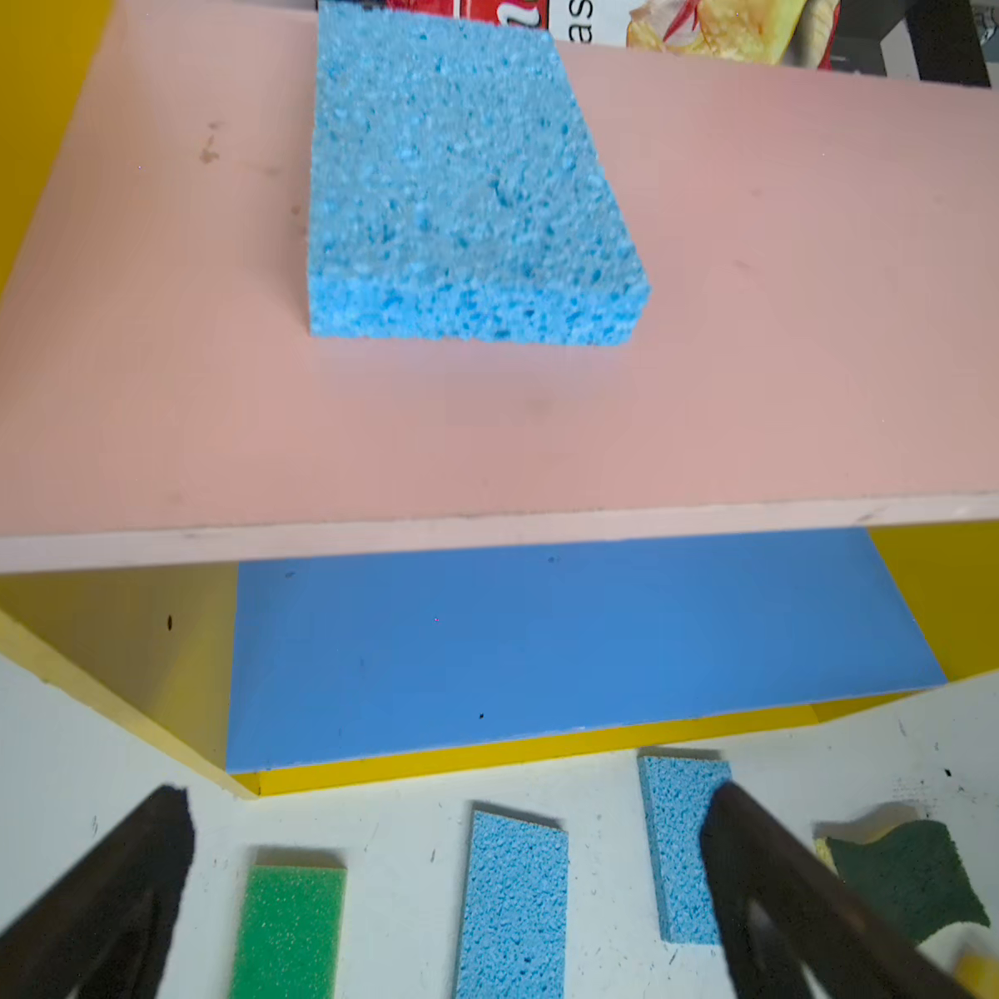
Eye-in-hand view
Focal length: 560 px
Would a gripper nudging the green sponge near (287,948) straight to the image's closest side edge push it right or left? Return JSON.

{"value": "left"}

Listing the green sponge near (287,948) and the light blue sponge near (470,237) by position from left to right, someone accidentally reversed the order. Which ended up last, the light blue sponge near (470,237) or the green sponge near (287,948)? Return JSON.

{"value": "the green sponge"}

